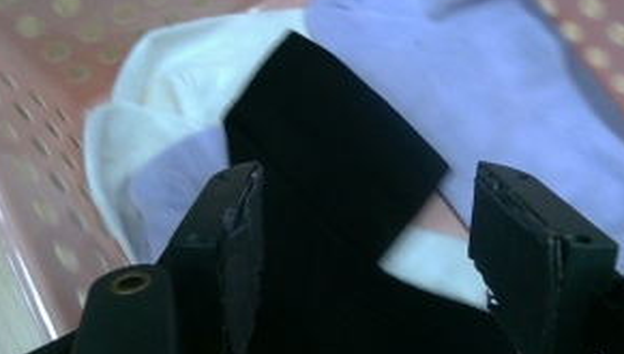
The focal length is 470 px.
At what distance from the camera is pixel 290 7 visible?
22.4cm

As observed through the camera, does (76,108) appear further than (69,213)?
Yes

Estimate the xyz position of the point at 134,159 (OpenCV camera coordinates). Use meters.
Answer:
(-0.072, -0.007, 0.190)

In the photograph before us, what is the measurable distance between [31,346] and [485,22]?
0.231 metres

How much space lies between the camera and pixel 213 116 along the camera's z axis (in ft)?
0.667

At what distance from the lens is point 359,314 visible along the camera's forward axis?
0.166 meters

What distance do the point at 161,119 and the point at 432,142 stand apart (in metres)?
0.115

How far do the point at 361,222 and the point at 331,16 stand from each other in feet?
0.332

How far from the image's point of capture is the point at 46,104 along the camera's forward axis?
183mm

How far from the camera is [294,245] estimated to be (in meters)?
0.173

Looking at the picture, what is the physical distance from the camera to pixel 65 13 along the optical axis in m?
0.174

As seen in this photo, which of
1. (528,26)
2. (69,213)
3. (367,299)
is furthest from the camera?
(528,26)

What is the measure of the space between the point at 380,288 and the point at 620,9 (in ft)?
0.436

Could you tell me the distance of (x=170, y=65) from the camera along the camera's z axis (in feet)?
0.694

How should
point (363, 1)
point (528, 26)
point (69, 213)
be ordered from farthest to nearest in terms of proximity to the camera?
point (363, 1)
point (528, 26)
point (69, 213)

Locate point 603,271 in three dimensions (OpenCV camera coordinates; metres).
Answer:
(0.044, 0.014, 0.068)

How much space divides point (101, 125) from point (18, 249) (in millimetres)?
80

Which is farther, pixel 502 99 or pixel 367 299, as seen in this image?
pixel 502 99

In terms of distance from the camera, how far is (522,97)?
19.4 centimetres

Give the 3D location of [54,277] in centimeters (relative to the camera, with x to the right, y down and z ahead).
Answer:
(-6.3, 2.5, 11.6)

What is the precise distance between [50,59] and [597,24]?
213mm

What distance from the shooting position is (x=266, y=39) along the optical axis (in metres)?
0.217

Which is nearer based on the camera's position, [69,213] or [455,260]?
[69,213]
